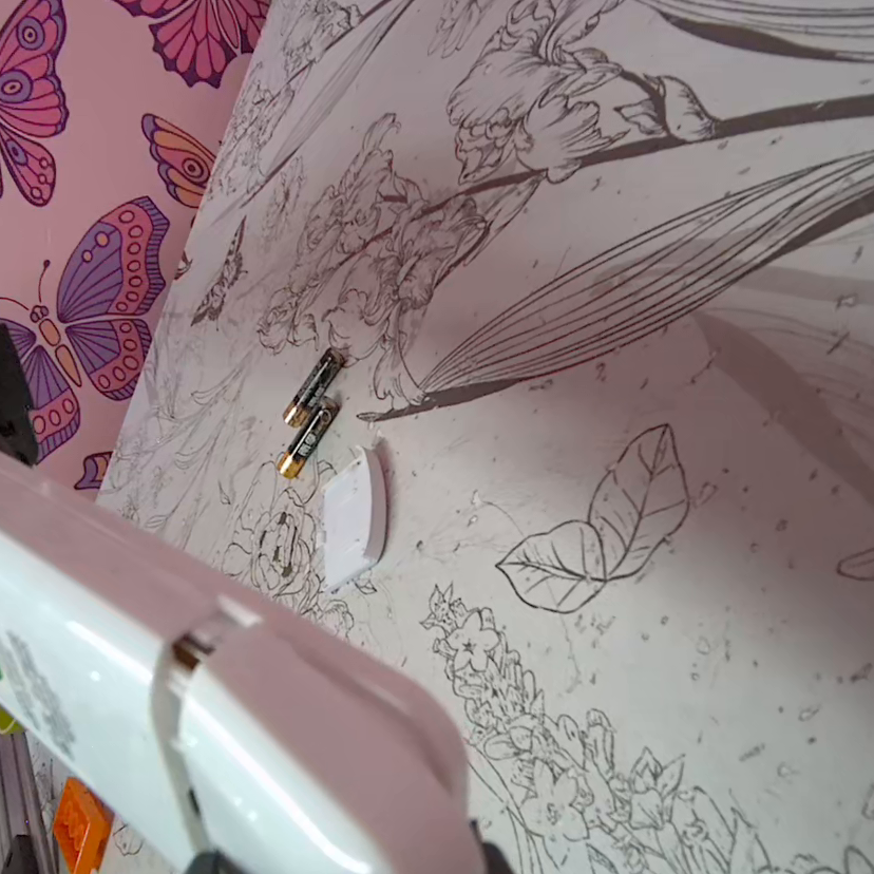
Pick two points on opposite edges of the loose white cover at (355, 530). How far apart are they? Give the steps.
True span ≈ 5.2 cm
Endpoints: (355, 457), (355, 581)
Apparent span = 581 - 457 = 124 px
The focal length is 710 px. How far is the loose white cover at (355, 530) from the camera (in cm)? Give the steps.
Distance from the camera = focal length × true span / apparent span = 710 × 5.2 / 124 = 29.8 cm
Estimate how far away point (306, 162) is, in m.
0.468
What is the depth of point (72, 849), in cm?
43.1
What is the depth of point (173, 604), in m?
0.089
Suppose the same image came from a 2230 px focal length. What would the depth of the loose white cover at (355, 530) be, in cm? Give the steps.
Distance from the camera = focal length × true span / apparent span = 2230 × 5.2 / 124 = 93.5 cm
